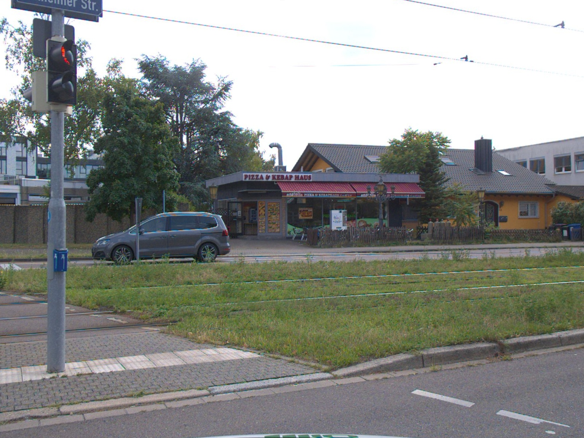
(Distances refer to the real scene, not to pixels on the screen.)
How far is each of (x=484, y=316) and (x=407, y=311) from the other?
3.68ft

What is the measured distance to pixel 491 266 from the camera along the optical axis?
17.2 m

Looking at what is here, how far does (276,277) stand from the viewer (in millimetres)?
14501

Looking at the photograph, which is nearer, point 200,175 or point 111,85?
point 111,85

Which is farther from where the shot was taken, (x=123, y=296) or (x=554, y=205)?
(x=554, y=205)

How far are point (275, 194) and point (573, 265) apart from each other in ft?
71.1

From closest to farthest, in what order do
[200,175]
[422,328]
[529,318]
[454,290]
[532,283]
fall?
1. [422,328]
2. [529,318]
3. [454,290]
4. [532,283]
5. [200,175]

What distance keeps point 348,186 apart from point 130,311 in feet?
91.3

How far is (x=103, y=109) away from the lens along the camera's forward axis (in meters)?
32.6

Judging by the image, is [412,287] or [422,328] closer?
[422,328]

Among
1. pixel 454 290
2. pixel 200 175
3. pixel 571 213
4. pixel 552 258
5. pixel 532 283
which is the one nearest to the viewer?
pixel 454 290

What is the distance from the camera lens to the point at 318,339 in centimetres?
661

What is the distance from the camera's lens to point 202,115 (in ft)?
196

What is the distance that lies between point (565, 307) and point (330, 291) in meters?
4.57

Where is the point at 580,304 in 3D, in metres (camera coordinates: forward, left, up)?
(8.81, -4.27, -1.20)

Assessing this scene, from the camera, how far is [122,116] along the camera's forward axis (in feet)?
98.2

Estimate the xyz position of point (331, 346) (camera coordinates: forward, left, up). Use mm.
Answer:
(6199, -411, -1278)

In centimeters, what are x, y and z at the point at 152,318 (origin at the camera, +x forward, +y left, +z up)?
(871, 207, -141)

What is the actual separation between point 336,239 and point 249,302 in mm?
22651

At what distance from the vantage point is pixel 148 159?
30.1 m

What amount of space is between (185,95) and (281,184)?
30785 mm

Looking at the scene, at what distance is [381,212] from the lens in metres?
34.1

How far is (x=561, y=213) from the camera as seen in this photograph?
134ft
